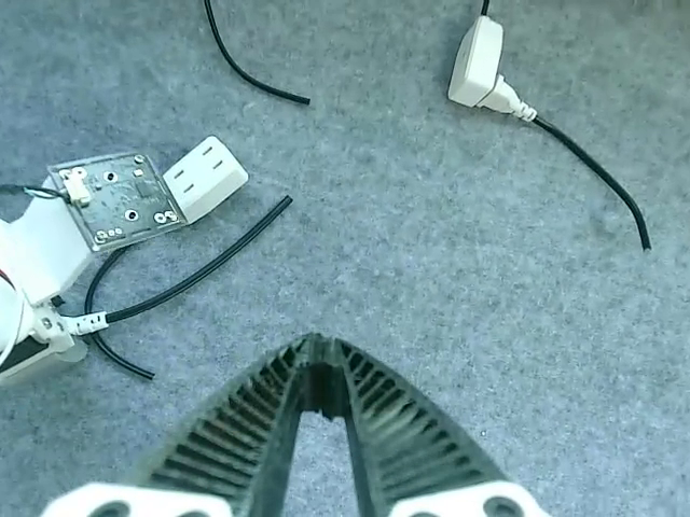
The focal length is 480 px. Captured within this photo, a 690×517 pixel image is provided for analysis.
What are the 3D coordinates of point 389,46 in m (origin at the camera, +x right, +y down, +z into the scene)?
(0.023, -0.147, 0.338)

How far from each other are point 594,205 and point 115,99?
1.060ft

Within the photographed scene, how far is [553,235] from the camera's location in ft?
1.074

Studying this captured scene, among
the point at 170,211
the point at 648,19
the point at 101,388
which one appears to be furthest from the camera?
the point at 648,19

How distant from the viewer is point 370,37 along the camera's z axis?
13.30 inches

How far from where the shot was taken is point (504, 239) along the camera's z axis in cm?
32.3

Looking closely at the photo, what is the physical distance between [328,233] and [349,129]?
2.85 inches

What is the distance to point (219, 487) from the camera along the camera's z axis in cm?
8.0

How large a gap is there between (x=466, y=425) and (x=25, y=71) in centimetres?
35.4

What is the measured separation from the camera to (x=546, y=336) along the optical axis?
12.42 inches

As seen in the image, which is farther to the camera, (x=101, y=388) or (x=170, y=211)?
(x=101, y=388)

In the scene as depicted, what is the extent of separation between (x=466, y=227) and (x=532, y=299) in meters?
0.064

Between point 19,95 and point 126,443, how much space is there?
0.223 meters

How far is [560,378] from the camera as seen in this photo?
0.312 m

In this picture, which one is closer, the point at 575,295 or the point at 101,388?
the point at 101,388

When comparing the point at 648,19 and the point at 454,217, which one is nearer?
the point at 454,217

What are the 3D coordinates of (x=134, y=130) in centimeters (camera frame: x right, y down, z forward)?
(-14.0, -8.1, 30.7)

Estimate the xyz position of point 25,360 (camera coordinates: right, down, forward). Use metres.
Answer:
(-0.151, 0.046, 0.221)

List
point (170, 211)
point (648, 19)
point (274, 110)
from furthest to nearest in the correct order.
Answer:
point (648, 19), point (274, 110), point (170, 211)

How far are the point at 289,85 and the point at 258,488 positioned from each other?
29.0cm

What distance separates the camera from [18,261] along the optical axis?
209mm

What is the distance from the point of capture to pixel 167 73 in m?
0.316

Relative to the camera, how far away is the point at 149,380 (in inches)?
11.15
